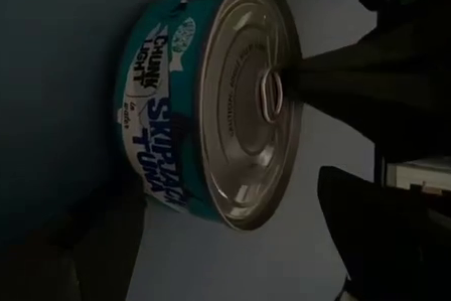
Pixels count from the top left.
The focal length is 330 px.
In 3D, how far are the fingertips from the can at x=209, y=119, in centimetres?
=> Measured at the fingertips, my distance to the can at x=209, y=119 is 2.7 centimetres.
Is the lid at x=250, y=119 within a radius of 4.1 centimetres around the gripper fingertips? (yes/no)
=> Yes.
